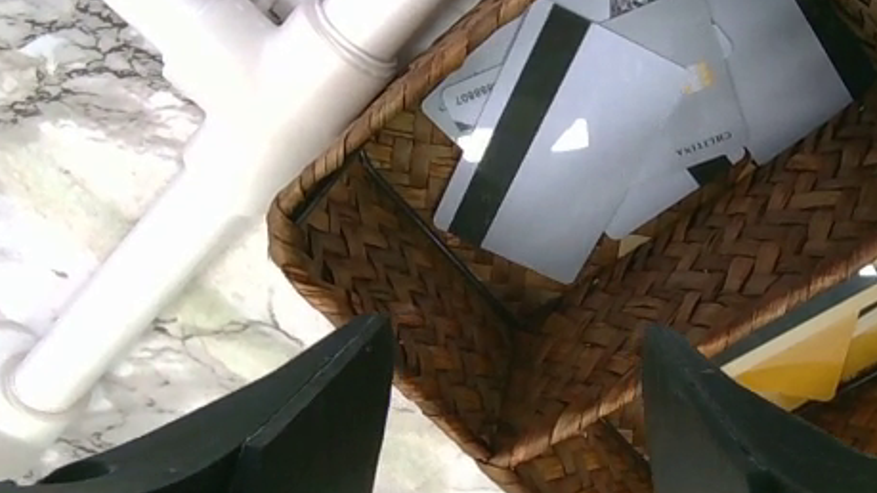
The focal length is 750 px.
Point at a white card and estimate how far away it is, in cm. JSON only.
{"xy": [581, 96], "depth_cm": 23.7}
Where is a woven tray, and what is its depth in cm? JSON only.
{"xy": [518, 362], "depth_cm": 25.3}
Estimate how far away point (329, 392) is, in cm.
10.8
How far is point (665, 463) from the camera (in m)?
0.123
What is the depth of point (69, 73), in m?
0.251
